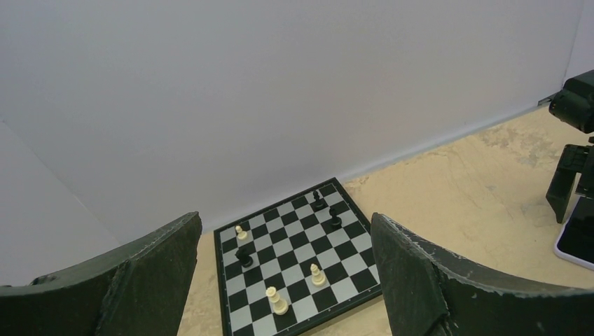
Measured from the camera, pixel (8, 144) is 54.0 cm away.
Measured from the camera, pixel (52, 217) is 57.3 cm away.
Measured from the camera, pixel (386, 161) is 75.7 cm away.
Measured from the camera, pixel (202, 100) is 59.9 cm away.
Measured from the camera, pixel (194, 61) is 55.8 cm away.
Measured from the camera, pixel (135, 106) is 57.8 cm away.
